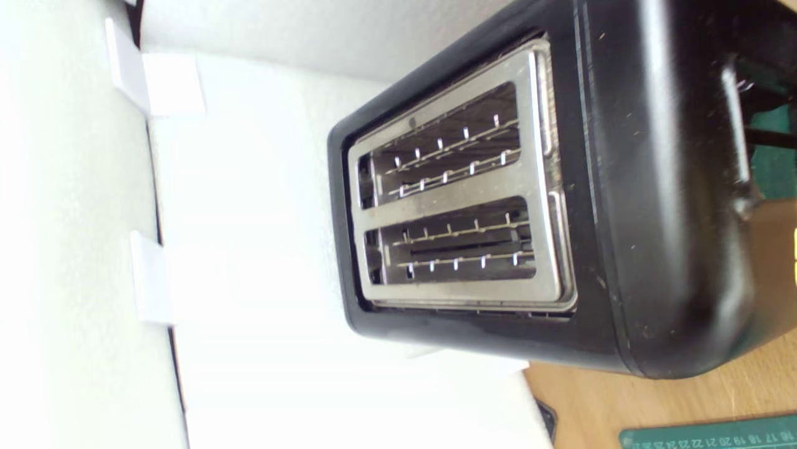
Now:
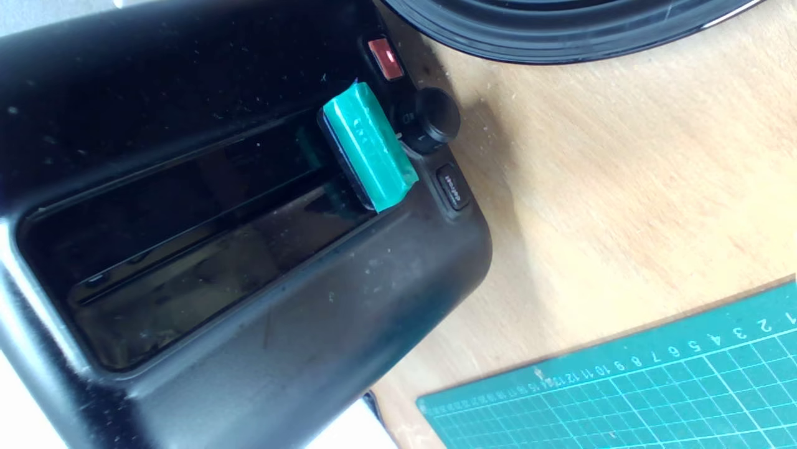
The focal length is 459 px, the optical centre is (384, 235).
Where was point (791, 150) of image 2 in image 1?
out of view
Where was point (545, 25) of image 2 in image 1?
out of view
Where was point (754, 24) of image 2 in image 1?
out of view
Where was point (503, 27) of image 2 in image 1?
out of view
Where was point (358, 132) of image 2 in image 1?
out of view
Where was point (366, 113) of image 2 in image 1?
out of view
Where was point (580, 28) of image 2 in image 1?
out of view
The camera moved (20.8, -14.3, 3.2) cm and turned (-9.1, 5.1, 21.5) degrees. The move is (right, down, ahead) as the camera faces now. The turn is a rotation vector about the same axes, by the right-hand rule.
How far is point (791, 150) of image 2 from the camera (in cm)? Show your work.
In image 1: out of view, so can't triangulate
Estimated depth ≈ 19.1 cm
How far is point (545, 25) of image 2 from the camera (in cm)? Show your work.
In image 1: out of view, so can't triangulate
Estimated depth ≈ 22.6 cm
